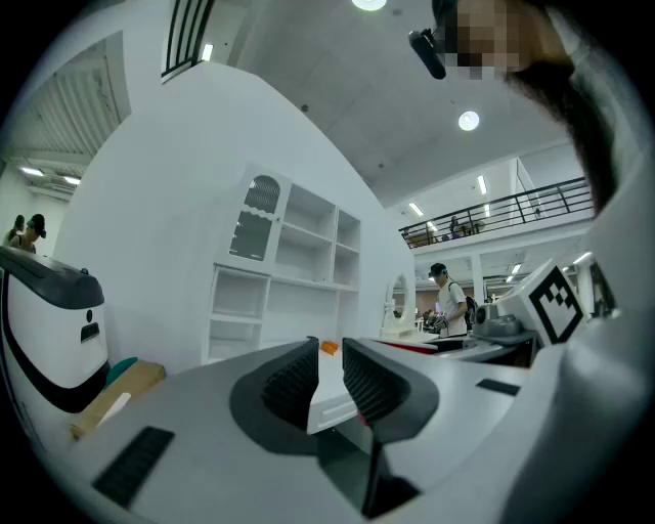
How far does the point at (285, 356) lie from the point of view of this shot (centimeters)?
8.2 centimeters.

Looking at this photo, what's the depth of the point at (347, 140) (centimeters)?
404.6 centimeters.

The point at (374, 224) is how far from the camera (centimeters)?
185.4 centimeters.

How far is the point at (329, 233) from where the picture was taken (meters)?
1.146 meters.

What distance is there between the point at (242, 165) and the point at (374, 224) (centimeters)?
153.9 centimeters.

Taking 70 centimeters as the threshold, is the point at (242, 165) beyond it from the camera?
Yes.

